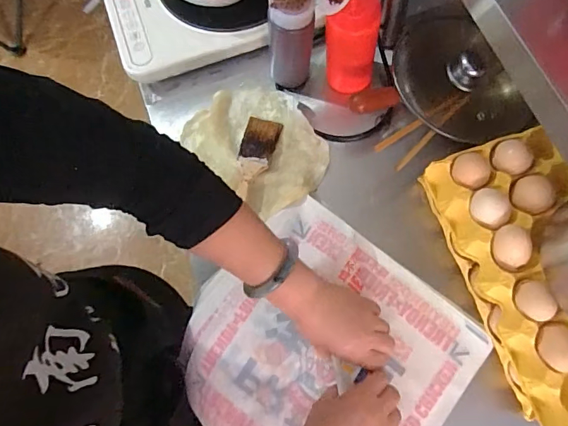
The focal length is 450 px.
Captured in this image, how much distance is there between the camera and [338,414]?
17.18 inches

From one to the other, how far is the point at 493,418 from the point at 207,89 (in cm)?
55.6

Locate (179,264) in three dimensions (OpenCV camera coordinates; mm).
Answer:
(-285, 136, 1295)

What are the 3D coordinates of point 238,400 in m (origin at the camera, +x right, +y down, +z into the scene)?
(-0.047, 0.203, 0.521)

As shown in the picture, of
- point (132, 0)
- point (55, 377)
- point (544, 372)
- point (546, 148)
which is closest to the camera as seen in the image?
point (55, 377)

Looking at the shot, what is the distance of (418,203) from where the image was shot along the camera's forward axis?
0.587 m

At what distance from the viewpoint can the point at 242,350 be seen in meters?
0.531

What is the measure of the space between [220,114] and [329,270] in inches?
10.01

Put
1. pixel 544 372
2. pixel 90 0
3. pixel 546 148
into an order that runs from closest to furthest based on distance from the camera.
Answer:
pixel 544 372, pixel 546 148, pixel 90 0

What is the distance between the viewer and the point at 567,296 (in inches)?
16.80

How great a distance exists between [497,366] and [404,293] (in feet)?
0.477

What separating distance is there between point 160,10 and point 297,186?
33.1 centimetres

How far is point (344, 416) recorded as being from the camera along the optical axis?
434 mm

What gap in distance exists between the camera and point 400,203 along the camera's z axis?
0.591m

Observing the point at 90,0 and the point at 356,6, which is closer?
the point at 356,6

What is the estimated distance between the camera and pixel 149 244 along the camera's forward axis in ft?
4.199

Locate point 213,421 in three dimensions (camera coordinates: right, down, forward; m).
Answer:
(-0.073, 0.224, 0.522)

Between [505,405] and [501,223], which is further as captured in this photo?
[505,405]

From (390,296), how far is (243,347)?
180 millimetres

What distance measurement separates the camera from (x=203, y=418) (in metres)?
0.529

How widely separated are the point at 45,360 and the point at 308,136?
0.389 meters

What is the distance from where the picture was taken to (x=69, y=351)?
1.102 feet

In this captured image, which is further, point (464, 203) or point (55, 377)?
point (464, 203)
